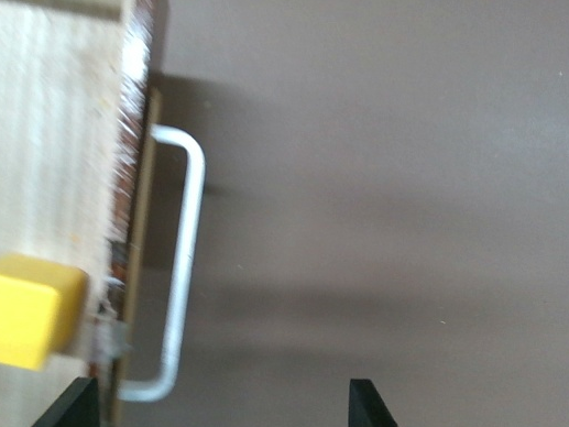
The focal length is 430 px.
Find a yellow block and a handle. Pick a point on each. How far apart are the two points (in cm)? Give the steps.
Yellow block: at (18, 305), depth ~ 23.0 cm
Handle: at (132, 390), depth ~ 26.2 cm
Offset across the image ~ 7.9 cm
Depth offset = 26.2 - 23.0 = 3.2 cm
Distance = sqrt(offset across the image**2 + depth offset**2) = sqrt(7.9**2 + 3.2**2) = 8.5 cm
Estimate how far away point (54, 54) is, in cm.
26.0
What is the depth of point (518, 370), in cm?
44.1
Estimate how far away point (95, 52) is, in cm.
26.2
